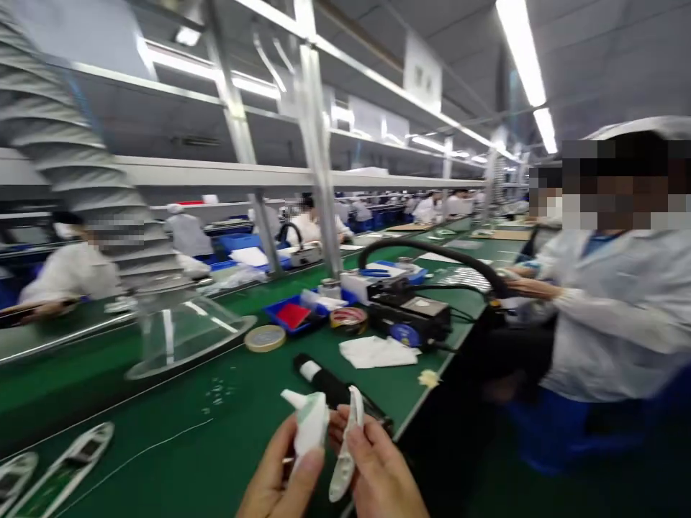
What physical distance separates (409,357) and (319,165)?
607 mm

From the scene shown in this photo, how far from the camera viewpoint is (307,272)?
1153 millimetres

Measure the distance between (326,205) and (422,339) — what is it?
1.564 ft

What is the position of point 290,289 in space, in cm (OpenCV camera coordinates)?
(-23.2, 16.9, 93.4)

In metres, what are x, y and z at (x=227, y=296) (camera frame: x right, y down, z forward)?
(-0.461, 0.195, 0.848)

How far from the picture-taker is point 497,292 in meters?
0.506

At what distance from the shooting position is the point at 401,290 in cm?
48.3

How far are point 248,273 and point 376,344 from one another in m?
0.666

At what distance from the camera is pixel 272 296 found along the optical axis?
2.774 ft

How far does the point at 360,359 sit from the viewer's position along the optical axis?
42.5cm

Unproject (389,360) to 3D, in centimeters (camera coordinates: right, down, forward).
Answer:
(8.1, 24.9, 42.2)

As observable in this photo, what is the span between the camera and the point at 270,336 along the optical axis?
0.492 m

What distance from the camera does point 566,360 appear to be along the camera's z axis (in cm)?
64.6

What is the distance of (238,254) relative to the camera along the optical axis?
3.631 feet

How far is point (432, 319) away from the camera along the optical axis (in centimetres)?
44.1
